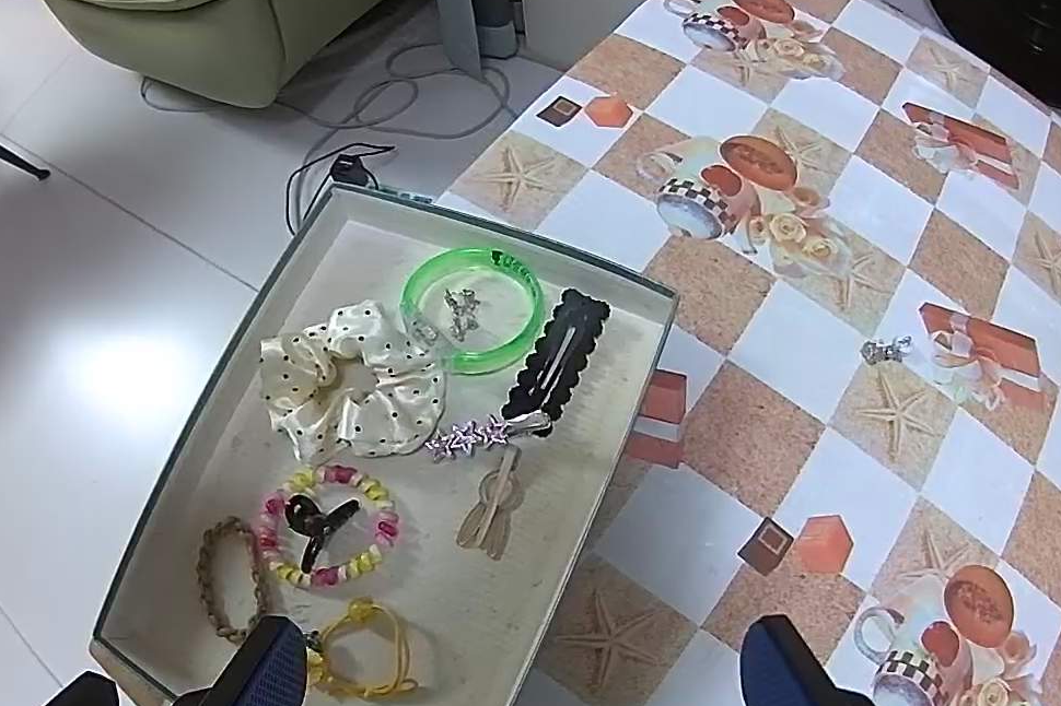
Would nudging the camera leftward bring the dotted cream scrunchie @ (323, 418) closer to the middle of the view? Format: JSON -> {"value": "yes"}
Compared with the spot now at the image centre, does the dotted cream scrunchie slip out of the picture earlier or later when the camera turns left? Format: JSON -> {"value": "later"}
